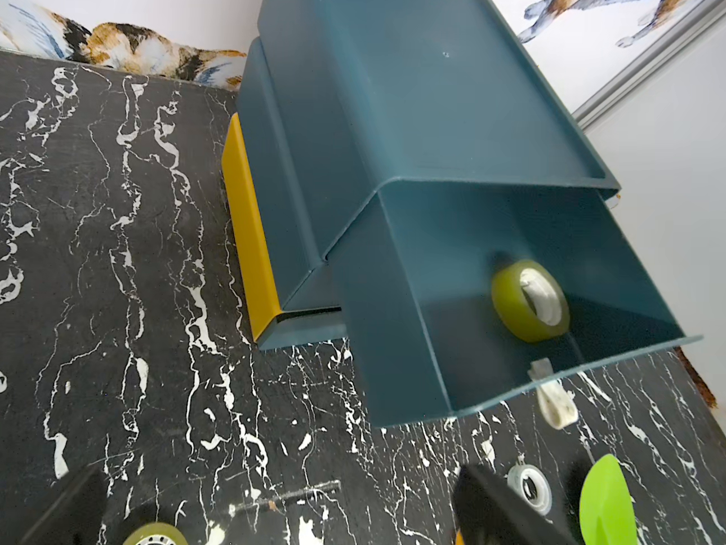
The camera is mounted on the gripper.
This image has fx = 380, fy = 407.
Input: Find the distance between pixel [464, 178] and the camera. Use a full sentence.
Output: The depth of pixel [464, 178] is 209 millimetres.
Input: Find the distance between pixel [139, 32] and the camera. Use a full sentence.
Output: The depth of pixel [139, 32] is 394 millimetres.
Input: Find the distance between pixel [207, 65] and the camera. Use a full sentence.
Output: The depth of pixel [207, 65] is 457 millimetres.
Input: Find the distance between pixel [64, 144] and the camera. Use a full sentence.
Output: The depth of pixel [64, 144] is 320 millimetres.
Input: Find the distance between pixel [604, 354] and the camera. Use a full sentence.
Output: The depth of pixel [604, 354] is 291 millimetres.
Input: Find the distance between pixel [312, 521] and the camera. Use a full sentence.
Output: The depth of pixel [312, 521] is 301 millimetres.
